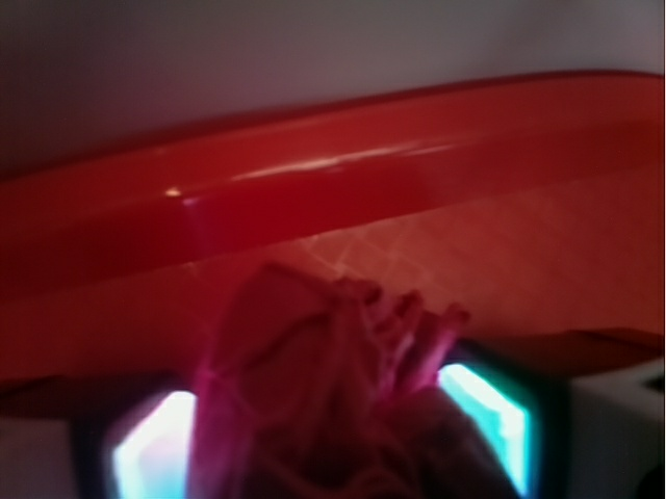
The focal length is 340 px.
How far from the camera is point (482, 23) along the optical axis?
0.312 feet

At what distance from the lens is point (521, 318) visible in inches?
3.27

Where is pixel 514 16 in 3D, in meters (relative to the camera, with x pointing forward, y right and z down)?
(0.096, 0.060, -0.072)

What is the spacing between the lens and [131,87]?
8.5 centimetres

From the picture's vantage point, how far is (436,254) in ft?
0.271

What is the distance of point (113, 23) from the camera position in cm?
8.3

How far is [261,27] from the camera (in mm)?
88

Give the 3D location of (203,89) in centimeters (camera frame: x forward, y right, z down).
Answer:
(8.7, -2.9, -4.2)

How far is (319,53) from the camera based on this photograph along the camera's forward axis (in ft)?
0.295

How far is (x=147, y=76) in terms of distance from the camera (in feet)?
0.279

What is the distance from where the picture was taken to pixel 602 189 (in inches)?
3.44

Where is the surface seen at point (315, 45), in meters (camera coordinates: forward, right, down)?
(0.090, 0.000, -0.056)
